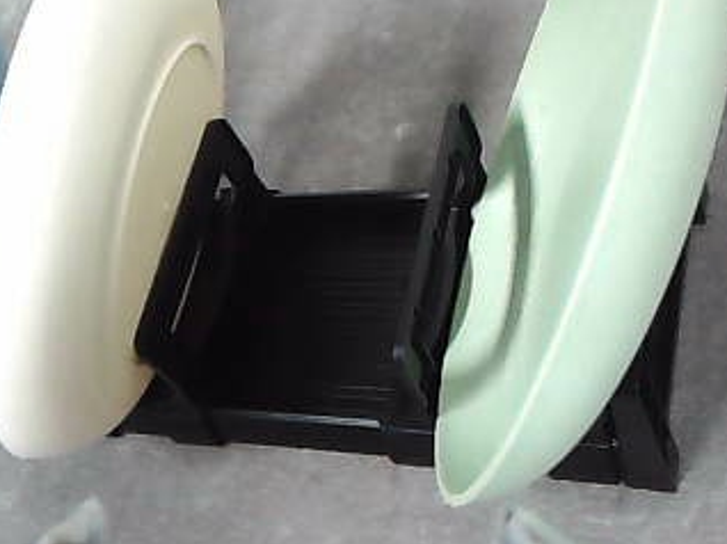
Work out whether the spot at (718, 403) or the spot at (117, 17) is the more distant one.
spot at (718, 403)
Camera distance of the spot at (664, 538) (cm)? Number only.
33.6
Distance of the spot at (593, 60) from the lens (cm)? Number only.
35.7
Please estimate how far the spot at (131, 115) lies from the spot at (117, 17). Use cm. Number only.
2.8
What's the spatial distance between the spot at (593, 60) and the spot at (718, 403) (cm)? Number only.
12.3
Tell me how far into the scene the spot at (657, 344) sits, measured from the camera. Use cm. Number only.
31.8
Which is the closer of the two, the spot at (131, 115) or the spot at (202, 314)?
spot at (131, 115)
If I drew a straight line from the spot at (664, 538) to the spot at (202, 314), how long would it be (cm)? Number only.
19.2
